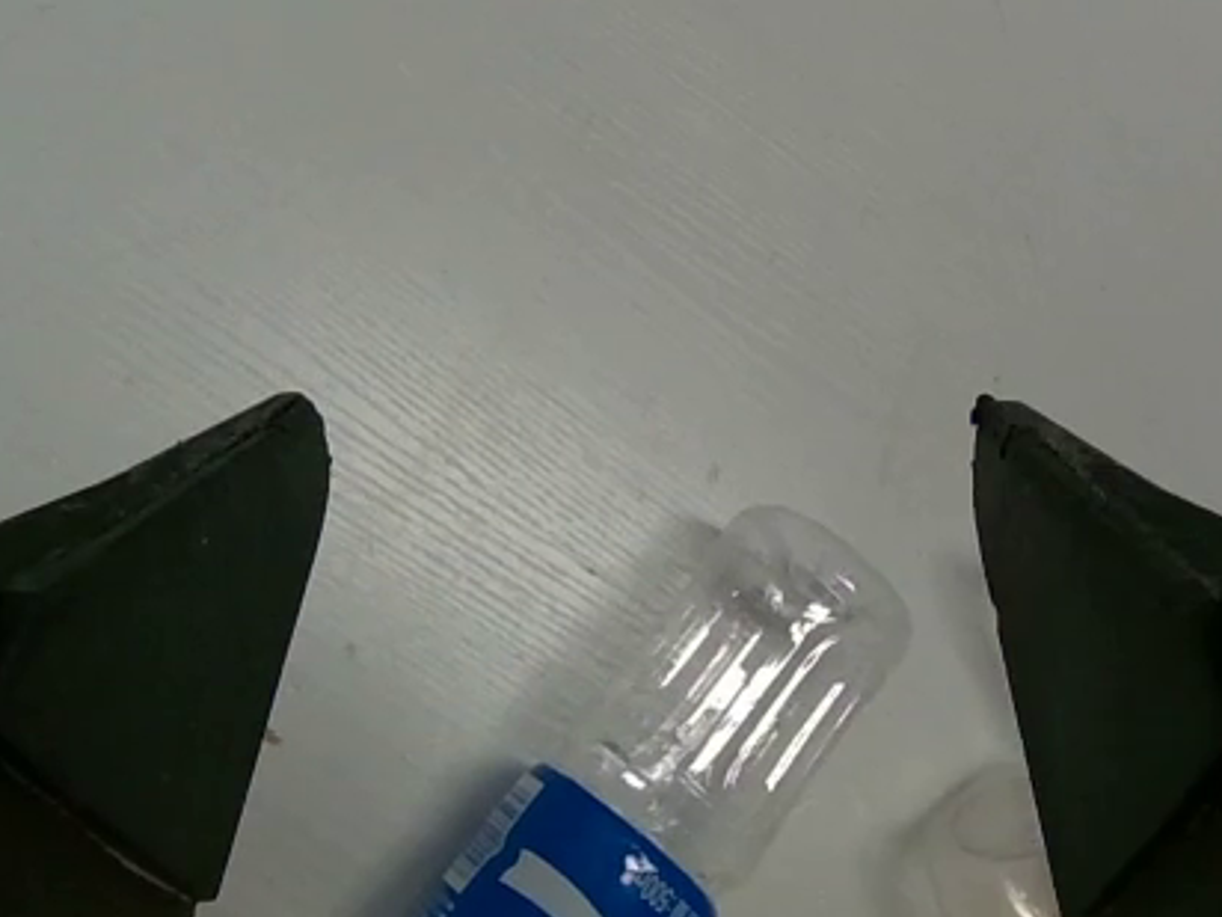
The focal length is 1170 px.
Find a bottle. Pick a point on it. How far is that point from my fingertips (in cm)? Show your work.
Where the fingertips would meet: pixel (644, 424), depth: about 14.9 cm
Bottle: pixel (594, 873), depth: about 27.9 cm
Ahead = object depth - fingertip depth = 27.9 - 14.9 = 13.0 cm
Right of the fingertips: about -1.7 cm
Down from the fingertips: about 12.3 cm
Straight-line distance = sqrt(ahead^2 + right^2 + down^2) = sqrt(13.0^2 + (-1.7)^2 + 12.3^2) = 18.0 cm
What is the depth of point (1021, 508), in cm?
12.7
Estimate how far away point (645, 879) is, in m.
0.281
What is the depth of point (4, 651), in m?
0.080
